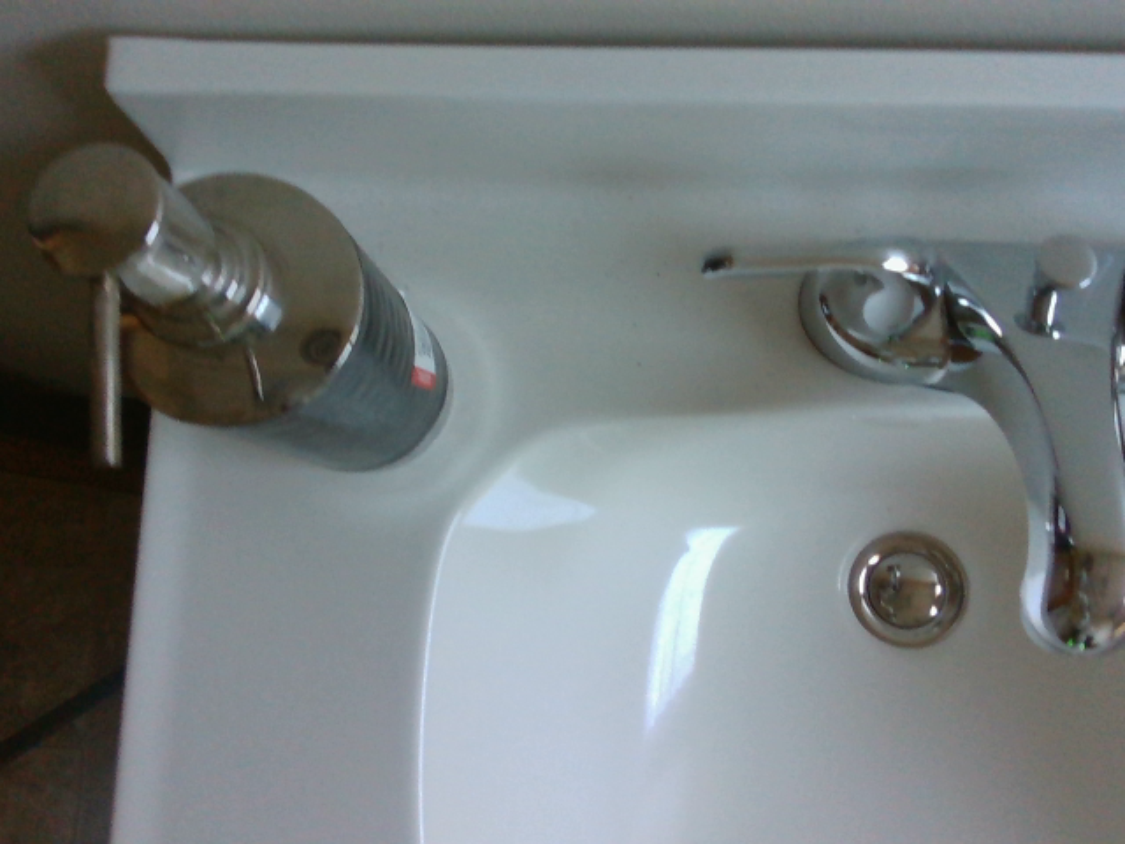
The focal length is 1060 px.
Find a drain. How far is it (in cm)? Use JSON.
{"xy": [907, 584], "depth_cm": 51.5}
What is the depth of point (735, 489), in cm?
45.8
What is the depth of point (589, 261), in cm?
39.2
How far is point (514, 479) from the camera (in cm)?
39.0
